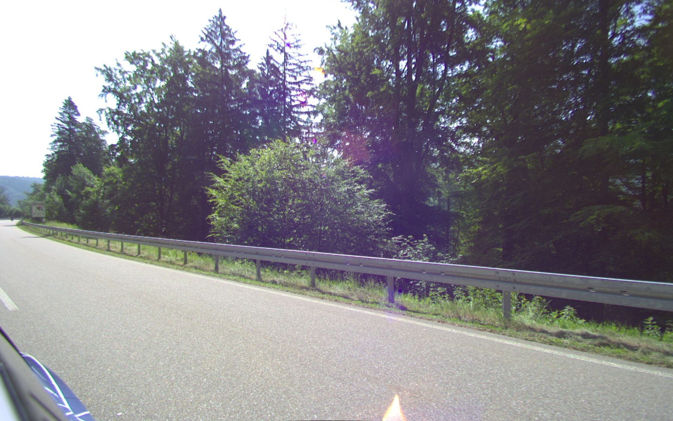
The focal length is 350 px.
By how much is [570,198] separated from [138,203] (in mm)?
46573

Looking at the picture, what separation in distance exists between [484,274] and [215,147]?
35.2 meters

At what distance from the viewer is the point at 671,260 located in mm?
9502

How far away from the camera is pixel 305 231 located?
16.1m

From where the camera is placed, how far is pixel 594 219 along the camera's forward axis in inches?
387

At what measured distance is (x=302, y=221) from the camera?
15.8 m

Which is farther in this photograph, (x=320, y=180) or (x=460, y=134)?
(x=460, y=134)

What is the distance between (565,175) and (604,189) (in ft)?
10.7

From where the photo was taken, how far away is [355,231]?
51.5ft

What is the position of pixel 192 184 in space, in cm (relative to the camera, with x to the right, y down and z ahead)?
(-1648, -284, 4152)

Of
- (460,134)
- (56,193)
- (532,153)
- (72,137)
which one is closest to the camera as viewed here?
(532,153)

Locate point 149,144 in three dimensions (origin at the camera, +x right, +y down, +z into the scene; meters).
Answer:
(-22.91, -7.99, 43.99)

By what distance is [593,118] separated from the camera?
11988mm

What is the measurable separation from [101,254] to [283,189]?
8.47m

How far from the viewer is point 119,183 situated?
143 feet

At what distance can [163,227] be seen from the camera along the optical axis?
156 feet

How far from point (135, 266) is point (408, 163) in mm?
18279

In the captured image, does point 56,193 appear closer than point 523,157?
No

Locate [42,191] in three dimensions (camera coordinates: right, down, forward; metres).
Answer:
(-58.84, -3.47, 71.38)

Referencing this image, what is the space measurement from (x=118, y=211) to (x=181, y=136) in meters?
12.6

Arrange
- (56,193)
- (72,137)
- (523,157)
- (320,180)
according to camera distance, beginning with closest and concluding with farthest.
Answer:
(523,157)
(320,180)
(56,193)
(72,137)

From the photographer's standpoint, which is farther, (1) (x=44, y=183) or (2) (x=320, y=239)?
(1) (x=44, y=183)

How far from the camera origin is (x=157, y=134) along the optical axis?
4411cm
